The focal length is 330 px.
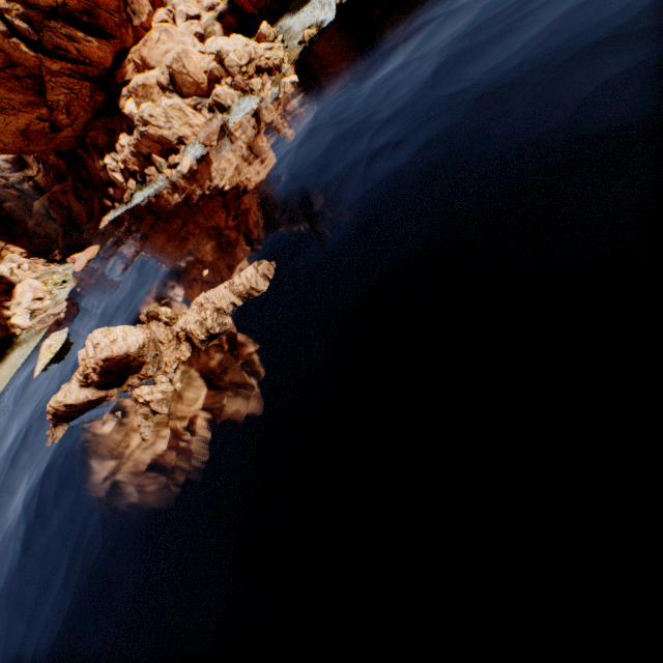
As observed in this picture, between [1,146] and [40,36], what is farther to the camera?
[1,146]

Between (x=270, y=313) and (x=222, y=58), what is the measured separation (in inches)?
1618

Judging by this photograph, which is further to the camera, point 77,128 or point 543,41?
point 77,128

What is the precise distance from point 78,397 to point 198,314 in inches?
352

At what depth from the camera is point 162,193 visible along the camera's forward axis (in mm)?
41188

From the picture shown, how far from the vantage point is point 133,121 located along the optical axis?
47.4 metres

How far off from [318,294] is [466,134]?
28.3 feet

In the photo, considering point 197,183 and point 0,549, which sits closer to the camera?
point 0,549

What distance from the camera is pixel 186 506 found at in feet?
35.8

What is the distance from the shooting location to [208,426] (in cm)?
1247

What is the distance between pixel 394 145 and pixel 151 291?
18975mm

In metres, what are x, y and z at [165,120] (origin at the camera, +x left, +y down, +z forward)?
(21.27, -26.97, 42.41)

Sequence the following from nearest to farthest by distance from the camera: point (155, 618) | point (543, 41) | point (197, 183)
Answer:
1. point (155, 618)
2. point (543, 41)
3. point (197, 183)

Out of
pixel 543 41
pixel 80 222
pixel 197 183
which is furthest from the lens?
pixel 80 222

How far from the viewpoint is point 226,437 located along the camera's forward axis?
11602 mm

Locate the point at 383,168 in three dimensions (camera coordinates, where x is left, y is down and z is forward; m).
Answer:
(-2.40, -7.47, 15.18)

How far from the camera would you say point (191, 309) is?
669 inches

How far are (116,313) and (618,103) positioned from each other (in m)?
30.5

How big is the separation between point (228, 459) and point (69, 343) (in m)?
26.5

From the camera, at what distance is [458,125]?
45.0ft

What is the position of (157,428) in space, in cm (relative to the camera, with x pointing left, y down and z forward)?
(747, 417, 1427)

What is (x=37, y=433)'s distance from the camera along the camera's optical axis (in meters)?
21.8

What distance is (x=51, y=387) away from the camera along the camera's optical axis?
25.2m
